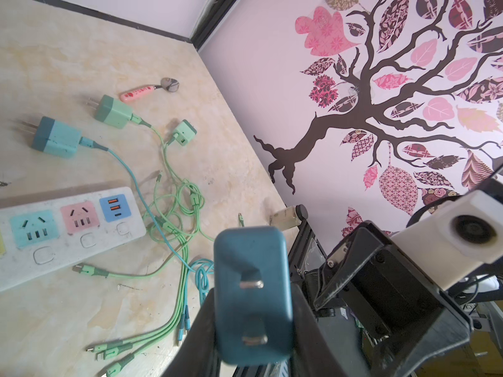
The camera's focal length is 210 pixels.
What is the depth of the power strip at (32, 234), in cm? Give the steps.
Actual span ≈ 7.8 cm
Edge pixels: (21, 204), (47, 273)
Apparent span = sqrt((47 - 21)^2 + (273 - 204)^2) = 74 px
Distance from the camera = focal length * actual span / apparent span = 210 * 7.8 / 74 = 22.1 cm
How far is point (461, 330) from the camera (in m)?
0.146
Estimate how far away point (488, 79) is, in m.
0.514
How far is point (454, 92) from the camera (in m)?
0.547
